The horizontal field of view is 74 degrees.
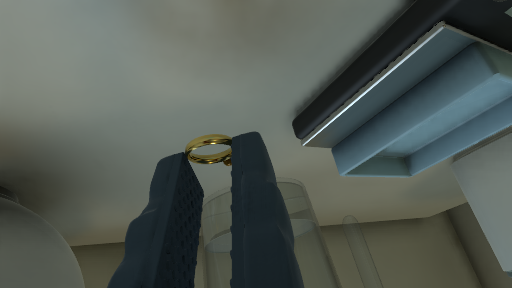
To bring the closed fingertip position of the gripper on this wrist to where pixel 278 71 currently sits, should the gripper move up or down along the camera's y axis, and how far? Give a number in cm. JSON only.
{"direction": "up", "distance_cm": 4.0}

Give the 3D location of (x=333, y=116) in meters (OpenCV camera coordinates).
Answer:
(0.039, -0.014, 0.169)

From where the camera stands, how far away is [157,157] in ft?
0.687

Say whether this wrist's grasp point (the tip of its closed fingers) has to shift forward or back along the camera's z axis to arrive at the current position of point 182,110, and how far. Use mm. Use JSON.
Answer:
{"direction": "forward", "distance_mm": 35}

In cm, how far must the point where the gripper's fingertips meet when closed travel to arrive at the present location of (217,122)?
5.6

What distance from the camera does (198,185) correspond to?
136 millimetres

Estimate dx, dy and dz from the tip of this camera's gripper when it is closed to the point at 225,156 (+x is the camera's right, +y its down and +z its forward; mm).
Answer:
(-6, -1, 5)

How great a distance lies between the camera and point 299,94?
18.0 centimetres

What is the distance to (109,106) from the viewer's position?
0.156 meters

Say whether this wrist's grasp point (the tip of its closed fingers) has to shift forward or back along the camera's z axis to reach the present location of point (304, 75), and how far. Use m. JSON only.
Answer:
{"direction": "forward", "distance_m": 0.030}

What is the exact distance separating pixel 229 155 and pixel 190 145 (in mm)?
19

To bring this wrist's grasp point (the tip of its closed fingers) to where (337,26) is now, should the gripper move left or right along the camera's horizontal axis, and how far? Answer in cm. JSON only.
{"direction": "right", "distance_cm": 4.1}

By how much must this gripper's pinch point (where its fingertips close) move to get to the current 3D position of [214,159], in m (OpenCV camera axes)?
(-0.011, 0.000, 0.006)

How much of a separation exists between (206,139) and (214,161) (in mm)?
19

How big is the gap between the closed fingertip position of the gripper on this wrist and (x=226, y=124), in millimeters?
59

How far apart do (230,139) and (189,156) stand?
0.059 feet

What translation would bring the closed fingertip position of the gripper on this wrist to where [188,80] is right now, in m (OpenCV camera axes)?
(-0.023, -0.035, 0.015)

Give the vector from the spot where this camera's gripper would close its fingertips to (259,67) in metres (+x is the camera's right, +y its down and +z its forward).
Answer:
(0.009, -0.041, 0.018)

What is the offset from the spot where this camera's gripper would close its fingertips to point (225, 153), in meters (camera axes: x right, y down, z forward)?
(-0.006, -0.002, 0.005)

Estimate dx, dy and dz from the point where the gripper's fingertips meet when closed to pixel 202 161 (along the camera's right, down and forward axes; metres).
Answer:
(-0.015, 0.001, 0.004)
